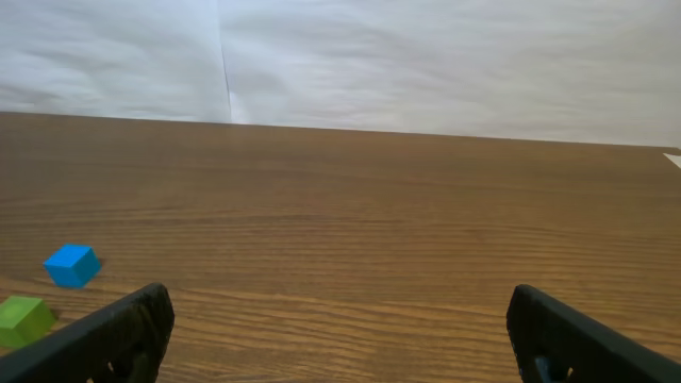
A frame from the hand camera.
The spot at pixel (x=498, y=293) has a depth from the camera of 321 mm.
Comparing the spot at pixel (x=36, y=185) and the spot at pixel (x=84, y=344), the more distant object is the spot at pixel (x=36, y=185).
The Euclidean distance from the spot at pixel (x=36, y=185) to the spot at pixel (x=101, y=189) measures 86 mm.
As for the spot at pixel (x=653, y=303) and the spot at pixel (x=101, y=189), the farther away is the spot at pixel (x=101, y=189).
